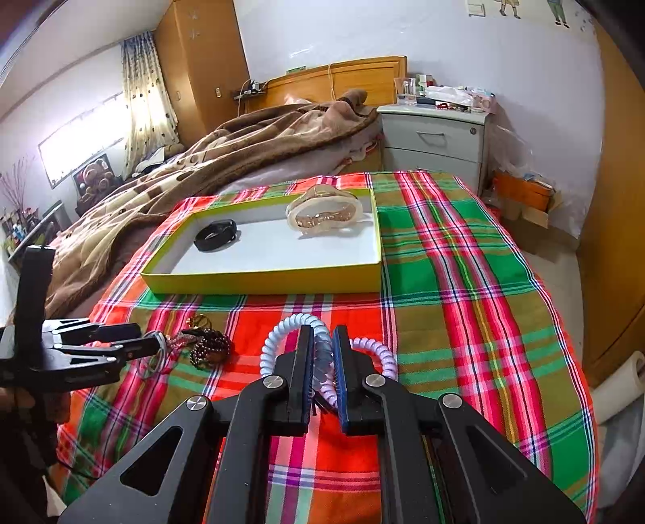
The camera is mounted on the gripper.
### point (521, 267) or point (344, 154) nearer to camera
point (521, 267)

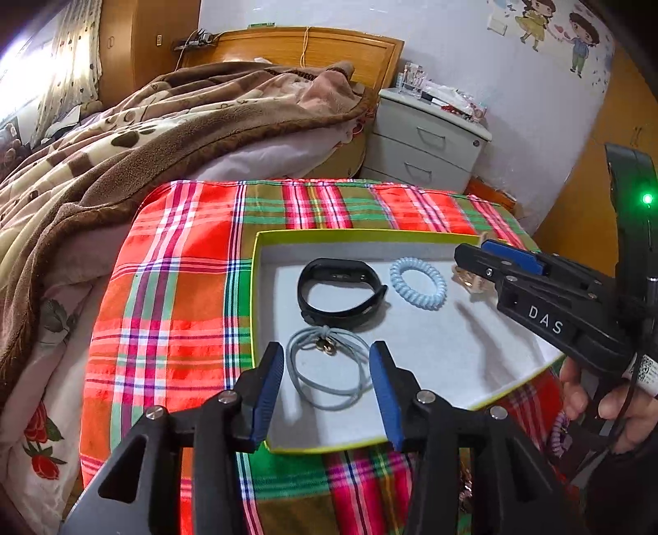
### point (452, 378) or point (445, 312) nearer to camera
point (452, 378)

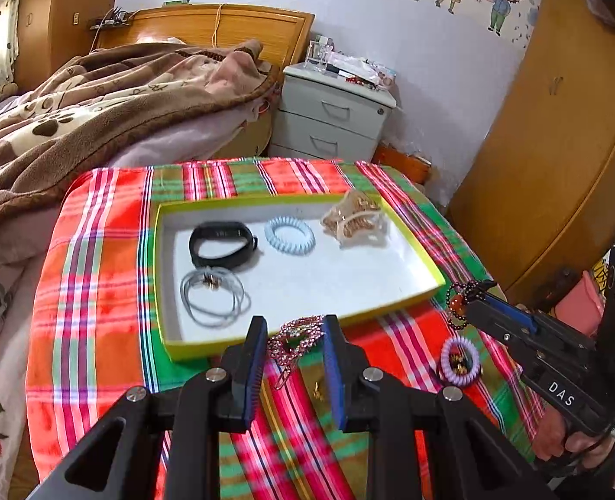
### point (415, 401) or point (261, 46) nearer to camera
point (415, 401)

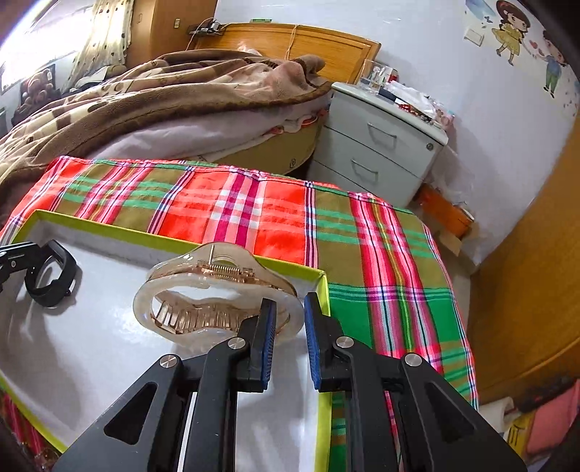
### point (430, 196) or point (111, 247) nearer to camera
point (111, 247)

